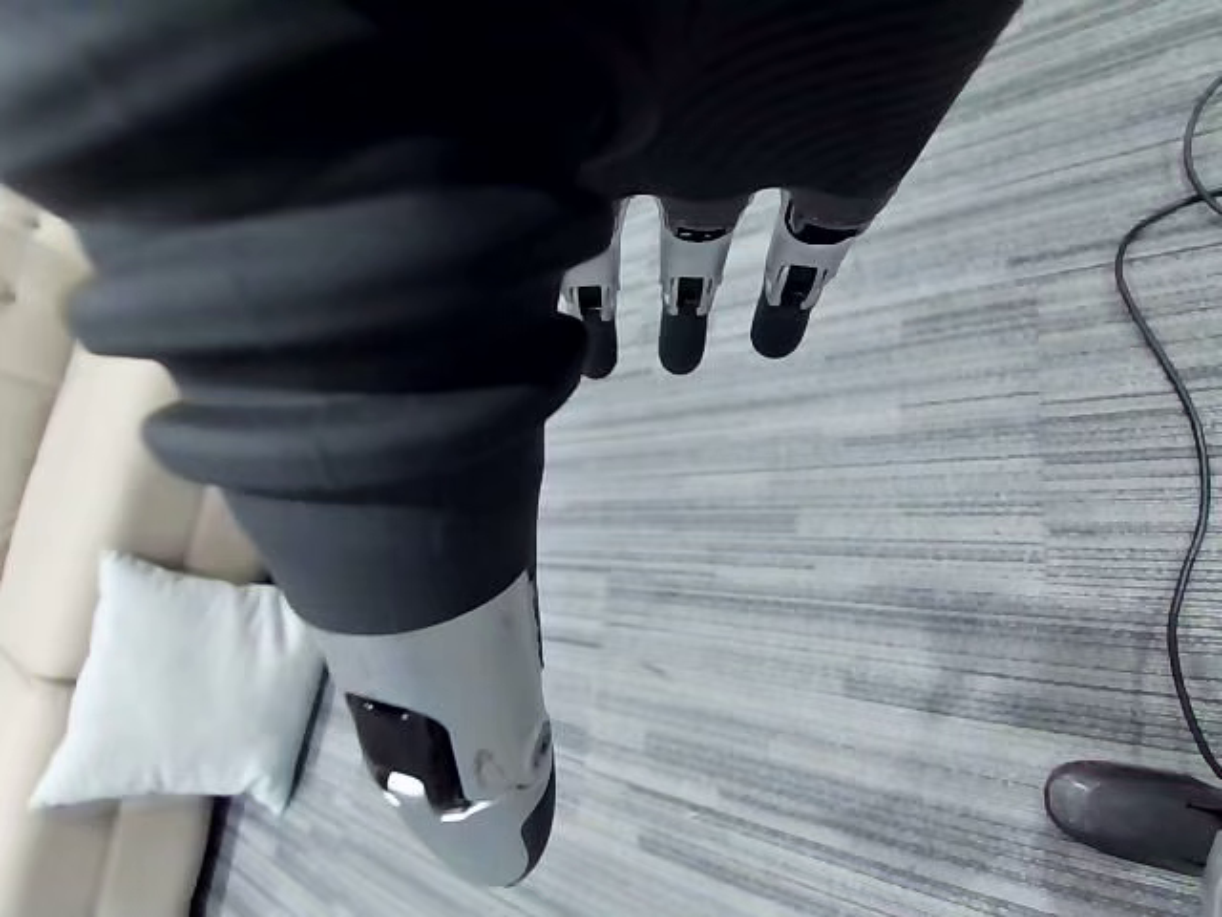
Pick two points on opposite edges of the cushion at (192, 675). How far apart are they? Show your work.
True size ≈ 37.9 cm
Edge pixels: (161, 793), (218, 580)
Size in pixels = sqrt((218 - 161)^2 + (793 - 580)^2) = 220 px
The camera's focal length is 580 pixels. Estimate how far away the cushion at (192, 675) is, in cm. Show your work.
Distance = focal length * true size / size in pixels = 580 * 37.9 / 220 = 99.9 cm
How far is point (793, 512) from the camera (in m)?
0.677
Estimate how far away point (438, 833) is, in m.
0.083
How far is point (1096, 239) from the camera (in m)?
0.576
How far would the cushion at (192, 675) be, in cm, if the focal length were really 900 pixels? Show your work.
Distance = focal length * true size / size in pixels = 900 * 37.9 / 220 = 155.0 cm
